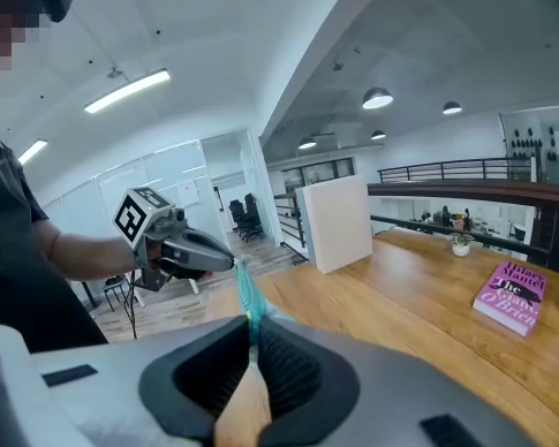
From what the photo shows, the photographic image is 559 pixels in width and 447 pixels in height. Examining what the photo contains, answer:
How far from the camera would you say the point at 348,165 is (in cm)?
564.3

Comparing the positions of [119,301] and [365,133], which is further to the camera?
[365,133]

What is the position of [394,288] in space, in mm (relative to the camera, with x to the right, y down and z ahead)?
(341, 185, 452)

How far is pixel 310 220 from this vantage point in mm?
605

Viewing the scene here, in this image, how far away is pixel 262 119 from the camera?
8.573 ft

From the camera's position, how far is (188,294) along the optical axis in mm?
2123

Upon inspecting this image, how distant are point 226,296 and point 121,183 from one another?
3.215 meters

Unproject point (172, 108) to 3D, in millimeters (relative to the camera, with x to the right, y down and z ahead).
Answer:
(-1796, -2027, 2375)

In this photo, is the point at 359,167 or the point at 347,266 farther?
the point at 359,167

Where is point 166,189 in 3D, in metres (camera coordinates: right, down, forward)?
(-1.919, -0.603, 2.591)

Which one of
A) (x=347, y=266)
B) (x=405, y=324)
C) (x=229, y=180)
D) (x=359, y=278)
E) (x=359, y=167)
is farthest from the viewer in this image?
(x=359, y=167)

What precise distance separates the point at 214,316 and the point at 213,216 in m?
2.641

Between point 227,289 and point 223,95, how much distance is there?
326.8 centimetres

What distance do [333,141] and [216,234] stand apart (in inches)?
166.43

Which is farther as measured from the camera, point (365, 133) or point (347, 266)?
point (365, 133)

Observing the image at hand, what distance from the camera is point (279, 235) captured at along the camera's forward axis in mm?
3378

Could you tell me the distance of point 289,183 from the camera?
529.5 cm

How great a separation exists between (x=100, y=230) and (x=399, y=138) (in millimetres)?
8102

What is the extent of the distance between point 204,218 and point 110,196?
72.07 inches

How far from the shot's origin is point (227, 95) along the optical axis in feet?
8.515

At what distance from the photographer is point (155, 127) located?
2359 millimetres

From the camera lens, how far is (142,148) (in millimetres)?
2351

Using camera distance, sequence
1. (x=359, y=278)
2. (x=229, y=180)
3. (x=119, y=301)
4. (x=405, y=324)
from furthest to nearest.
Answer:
1. (x=229, y=180)
2. (x=119, y=301)
3. (x=359, y=278)
4. (x=405, y=324)
